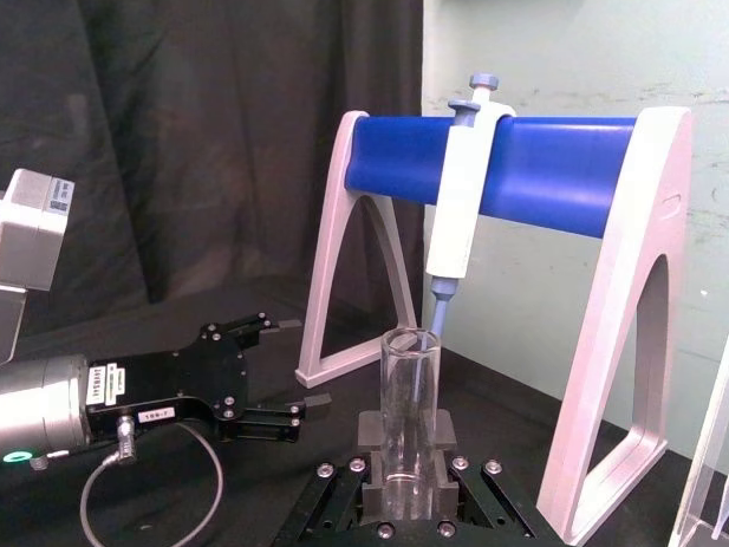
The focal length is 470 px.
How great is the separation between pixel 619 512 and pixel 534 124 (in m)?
0.280

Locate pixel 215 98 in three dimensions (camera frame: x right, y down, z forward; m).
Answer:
(-0.223, -0.262, 0.698)

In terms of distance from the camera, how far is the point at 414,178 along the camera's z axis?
1.241 ft

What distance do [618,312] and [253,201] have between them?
64.0 cm

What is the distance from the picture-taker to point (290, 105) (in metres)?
0.758

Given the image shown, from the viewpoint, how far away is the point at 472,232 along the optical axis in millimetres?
324

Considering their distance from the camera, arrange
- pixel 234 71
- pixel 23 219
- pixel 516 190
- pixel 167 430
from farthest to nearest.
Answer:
pixel 234 71
pixel 167 430
pixel 516 190
pixel 23 219

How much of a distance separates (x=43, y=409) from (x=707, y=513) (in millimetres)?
446

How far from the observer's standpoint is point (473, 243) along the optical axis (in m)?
0.871

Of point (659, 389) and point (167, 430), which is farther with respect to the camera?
point (167, 430)

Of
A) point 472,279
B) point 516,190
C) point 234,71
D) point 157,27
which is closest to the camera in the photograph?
point 516,190

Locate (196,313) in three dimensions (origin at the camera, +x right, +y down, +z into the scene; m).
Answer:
(-0.247, 0.059, 0.685)

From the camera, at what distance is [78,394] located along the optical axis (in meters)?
0.274

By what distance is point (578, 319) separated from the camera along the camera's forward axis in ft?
2.429

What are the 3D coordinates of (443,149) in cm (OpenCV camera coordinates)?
(6.0, -9.4, 35.2)

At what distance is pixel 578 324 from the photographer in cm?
74.3

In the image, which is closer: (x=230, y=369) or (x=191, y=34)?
(x=230, y=369)

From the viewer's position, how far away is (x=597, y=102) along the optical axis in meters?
0.638

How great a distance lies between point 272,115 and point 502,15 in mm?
390

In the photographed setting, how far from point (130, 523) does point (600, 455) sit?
1.219 ft

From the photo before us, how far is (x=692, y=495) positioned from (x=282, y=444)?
0.303 meters

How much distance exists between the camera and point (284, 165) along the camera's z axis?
787mm

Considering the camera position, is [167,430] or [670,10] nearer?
[167,430]
